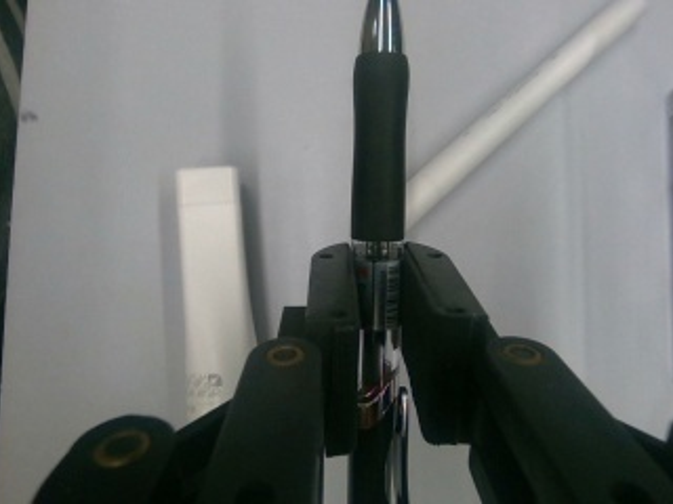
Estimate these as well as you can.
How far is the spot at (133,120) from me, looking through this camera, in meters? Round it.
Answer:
0.16 meters
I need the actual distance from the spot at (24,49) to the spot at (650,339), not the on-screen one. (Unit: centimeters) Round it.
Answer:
26 centimeters
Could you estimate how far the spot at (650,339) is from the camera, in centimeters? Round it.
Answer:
18 centimeters
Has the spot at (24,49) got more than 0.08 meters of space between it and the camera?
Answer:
yes
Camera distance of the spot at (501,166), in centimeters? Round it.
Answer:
18 centimeters
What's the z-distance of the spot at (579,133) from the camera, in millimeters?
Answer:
185 millimeters
